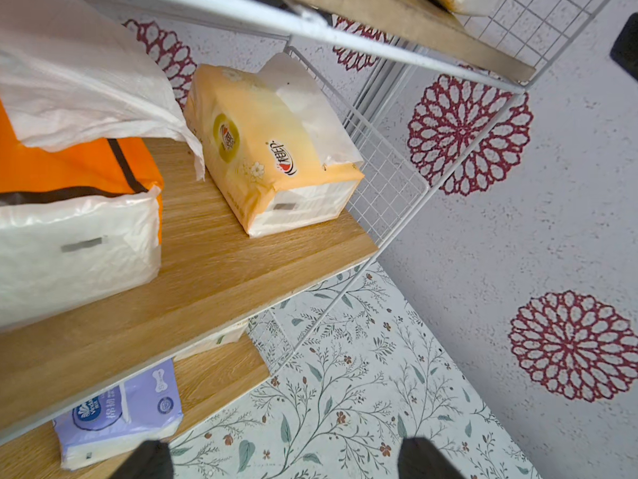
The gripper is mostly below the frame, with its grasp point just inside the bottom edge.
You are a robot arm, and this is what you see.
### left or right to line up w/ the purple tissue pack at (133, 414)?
Left.

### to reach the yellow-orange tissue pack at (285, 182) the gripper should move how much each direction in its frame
Left 0.6 cm / up 2.4 cm / forward 16.3 cm.

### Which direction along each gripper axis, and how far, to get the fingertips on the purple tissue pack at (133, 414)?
Left 14.5 cm / down 17.8 cm / forward 16.5 cm.

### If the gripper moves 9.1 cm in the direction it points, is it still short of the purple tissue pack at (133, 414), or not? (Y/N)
Y.

